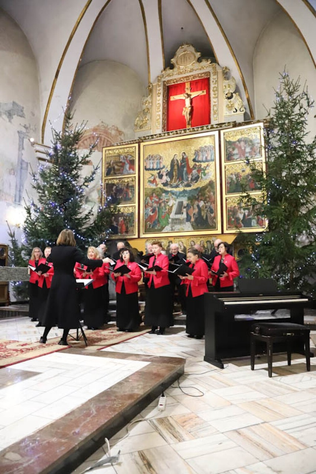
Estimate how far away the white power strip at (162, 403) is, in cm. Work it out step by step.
Endpoints: (163, 393), (160, 411)
Real size ≈ 16.3 cm
Size in pixels = √((163 − 160)² + (411 − 393)²) = 18 px
Focal length ≈ 370 px
Depth = focal length × real size / size in pixels = 370 × 16.3 / 18 = 335.1 cm
